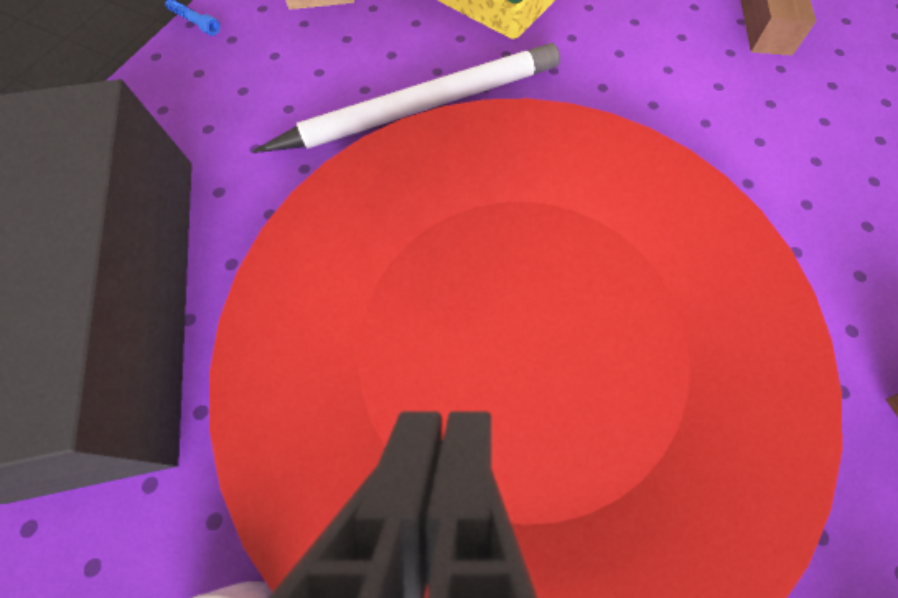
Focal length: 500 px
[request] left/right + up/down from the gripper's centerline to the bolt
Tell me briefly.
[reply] 12 cm to the left and 13 cm up.
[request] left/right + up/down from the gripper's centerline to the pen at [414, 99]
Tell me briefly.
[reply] 2 cm to the left and 9 cm up.
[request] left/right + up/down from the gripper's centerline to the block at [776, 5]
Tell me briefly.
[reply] 13 cm to the right and 13 cm up.
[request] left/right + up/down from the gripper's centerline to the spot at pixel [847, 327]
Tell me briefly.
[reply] 13 cm to the right and 1 cm up.
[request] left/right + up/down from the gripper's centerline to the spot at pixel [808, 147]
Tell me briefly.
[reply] 14 cm to the right and 7 cm up.
